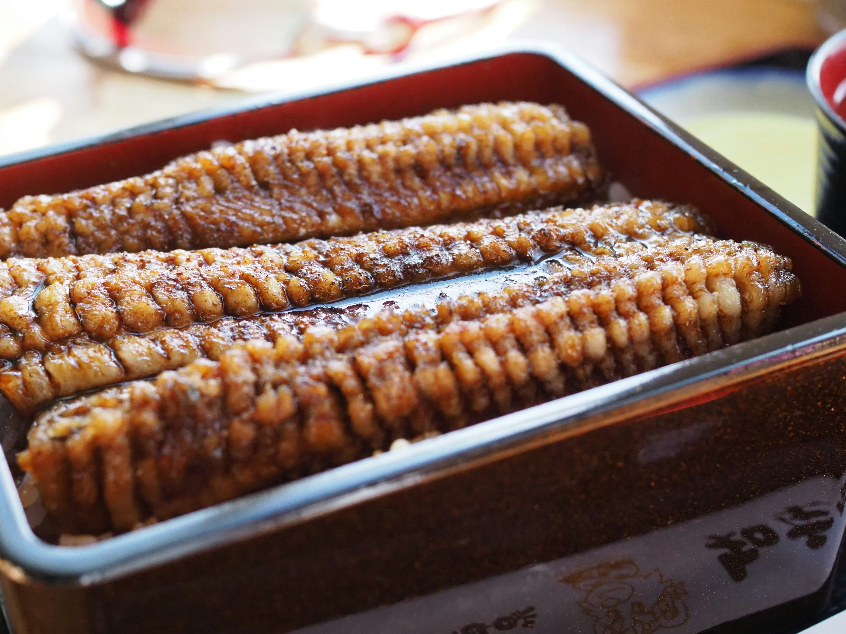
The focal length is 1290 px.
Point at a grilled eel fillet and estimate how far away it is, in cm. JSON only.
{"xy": [389, 382], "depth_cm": 21.8}
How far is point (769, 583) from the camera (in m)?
0.240
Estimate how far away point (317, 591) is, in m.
0.203
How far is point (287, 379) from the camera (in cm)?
21.8
